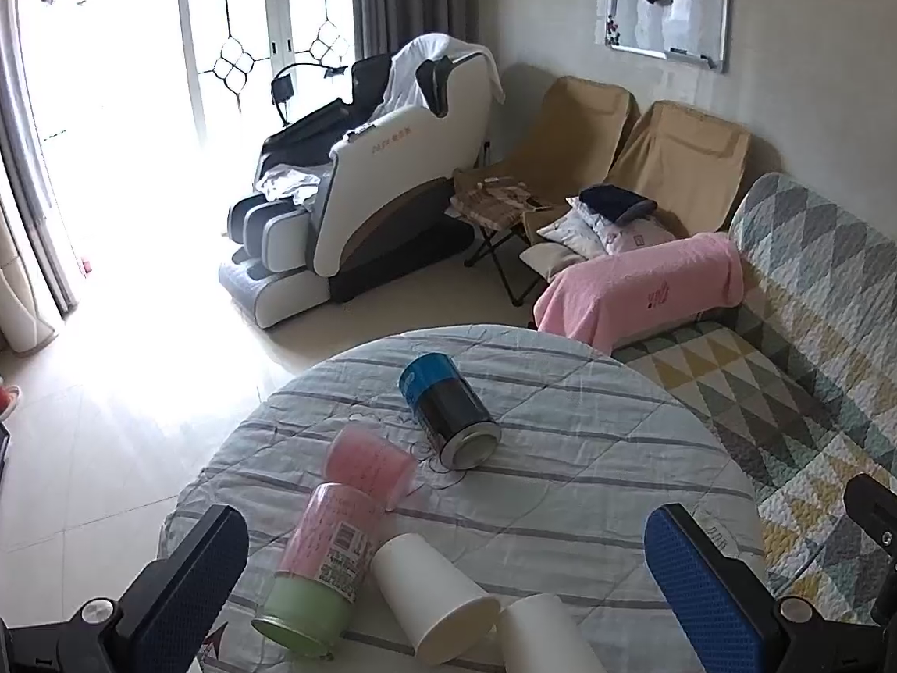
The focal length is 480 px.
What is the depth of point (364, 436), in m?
0.428
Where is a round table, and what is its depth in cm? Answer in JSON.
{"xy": [571, 504], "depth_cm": 43.2}
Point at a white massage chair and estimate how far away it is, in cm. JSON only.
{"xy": [376, 169], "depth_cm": 171.7}
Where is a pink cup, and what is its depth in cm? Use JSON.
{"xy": [372, 465], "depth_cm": 41.0}
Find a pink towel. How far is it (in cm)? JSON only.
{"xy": [642, 290], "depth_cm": 105.5}
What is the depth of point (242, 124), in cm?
237.3
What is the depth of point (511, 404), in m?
0.535
